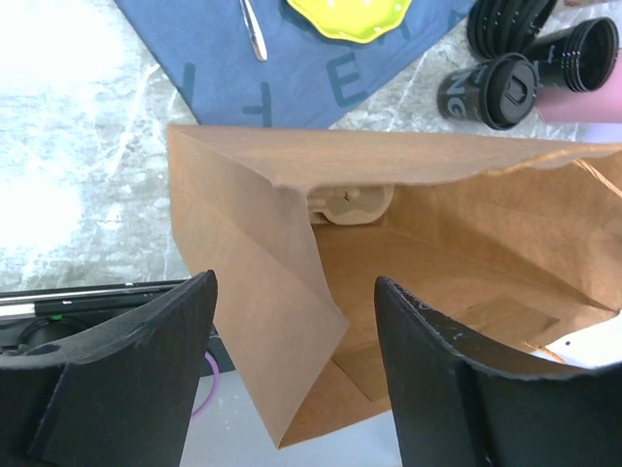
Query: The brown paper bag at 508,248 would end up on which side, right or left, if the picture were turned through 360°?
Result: right
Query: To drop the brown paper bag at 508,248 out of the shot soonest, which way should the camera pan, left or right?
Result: left
